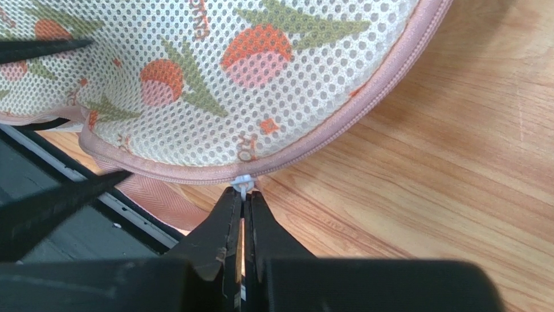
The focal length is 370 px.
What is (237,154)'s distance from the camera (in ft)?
0.44

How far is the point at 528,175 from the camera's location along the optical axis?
0.14m

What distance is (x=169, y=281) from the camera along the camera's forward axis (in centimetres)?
3.3

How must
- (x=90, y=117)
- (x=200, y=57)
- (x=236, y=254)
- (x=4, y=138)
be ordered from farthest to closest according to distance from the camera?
1. (x=4, y=138)
2. (x=90, y=117)
3. (x=200, y=57)
4. (x=236, y=254)

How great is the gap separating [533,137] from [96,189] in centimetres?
17.7

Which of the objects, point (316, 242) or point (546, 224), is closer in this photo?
point (546, 224)

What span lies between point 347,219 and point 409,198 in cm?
3.1

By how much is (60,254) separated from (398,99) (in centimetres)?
29.9

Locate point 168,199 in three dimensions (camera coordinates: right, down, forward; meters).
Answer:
(-0.069, 0.028, 0.229)

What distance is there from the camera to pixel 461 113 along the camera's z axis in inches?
5.78

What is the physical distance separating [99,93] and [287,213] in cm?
11.0

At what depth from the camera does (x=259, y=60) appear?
0.435 feet

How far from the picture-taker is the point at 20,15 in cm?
15.8

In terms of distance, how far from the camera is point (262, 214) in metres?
0.11

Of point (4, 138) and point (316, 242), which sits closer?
point (316, 242)

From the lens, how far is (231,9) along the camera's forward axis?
13.6cm

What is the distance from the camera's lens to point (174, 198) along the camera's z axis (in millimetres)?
227

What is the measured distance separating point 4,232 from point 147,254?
0.13 metres

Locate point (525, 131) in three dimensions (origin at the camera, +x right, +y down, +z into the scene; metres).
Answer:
(0.090, -0.009, 0.140)

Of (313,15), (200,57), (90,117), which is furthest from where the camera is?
(90,117)

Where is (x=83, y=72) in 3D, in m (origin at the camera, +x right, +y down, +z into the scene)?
(-0.091, -0.039, 0.165)

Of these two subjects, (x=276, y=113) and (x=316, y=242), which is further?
(x=316, y=242)

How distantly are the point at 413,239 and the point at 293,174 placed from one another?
62 mm
